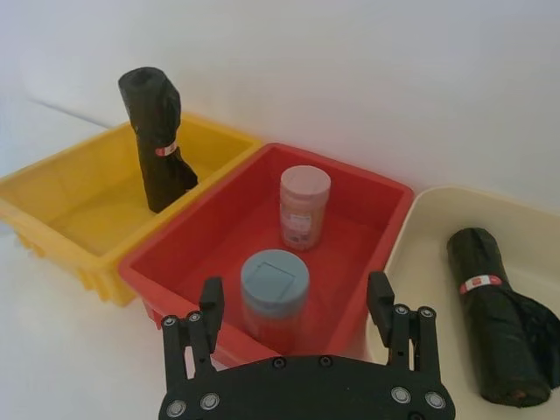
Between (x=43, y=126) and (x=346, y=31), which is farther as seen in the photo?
(x=43, y=126)

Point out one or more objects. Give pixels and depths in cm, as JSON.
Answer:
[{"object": "red bin", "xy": [219, 237], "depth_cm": 37.3}, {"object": "cream bin", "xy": [429, 262], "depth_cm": 37.4}, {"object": "blue-lidded jar", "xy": [274, 280], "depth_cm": 24.5}, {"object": "yellow bin", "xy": [70, 188], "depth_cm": 40.2}]

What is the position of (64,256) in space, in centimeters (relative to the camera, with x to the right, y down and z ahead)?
(-17.7, 3.8, 27.8)

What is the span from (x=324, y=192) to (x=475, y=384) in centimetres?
20.8

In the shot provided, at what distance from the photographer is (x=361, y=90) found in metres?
0.360

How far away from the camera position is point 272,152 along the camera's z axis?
1.373 ft

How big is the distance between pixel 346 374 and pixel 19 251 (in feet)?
1.279

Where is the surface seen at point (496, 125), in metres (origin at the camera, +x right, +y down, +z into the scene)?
(0.202, -0.080, 0.320)

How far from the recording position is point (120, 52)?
48.0cm

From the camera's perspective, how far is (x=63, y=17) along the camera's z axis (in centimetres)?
48.9

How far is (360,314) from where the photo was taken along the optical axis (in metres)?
0.242

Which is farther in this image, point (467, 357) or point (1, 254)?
point (1, 254)

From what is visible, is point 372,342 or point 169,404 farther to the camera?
point 372,342

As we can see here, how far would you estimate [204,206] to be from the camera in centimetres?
33.0

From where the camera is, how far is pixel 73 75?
21.82 inches

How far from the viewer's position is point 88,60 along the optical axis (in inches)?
20.38

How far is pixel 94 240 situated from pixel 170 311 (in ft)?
0.641

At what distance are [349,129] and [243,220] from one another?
16.1 centimetres
